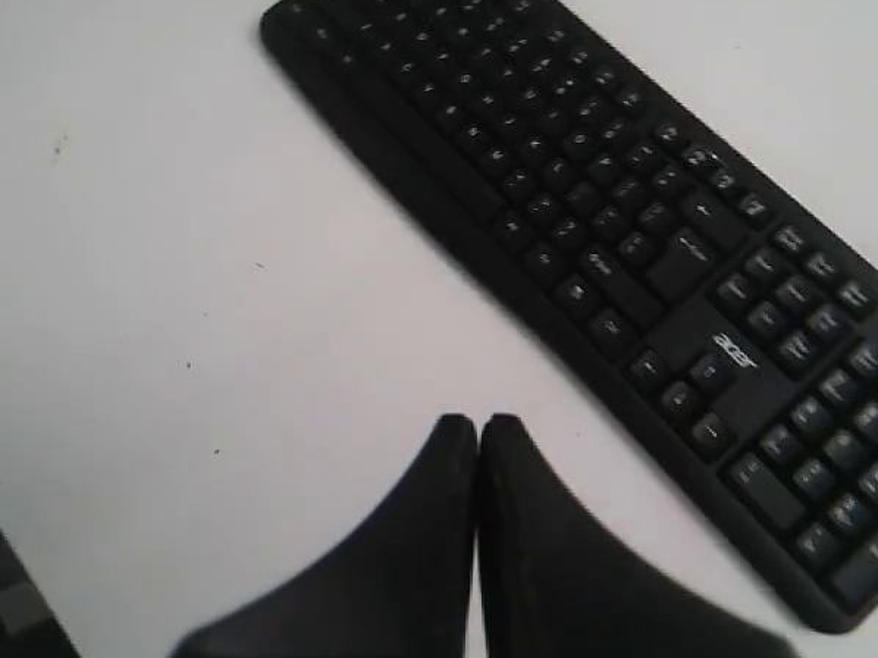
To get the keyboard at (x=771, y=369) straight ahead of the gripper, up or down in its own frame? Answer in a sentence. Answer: Move down.
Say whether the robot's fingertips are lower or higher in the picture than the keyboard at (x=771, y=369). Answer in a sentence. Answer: The robot's fingertips are lower in the picture.
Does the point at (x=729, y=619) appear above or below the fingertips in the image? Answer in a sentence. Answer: In the image, the point at (x=729, y=619) is below the fingertips.
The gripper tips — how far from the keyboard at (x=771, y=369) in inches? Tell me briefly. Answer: Around 10.5 in, I'd say.
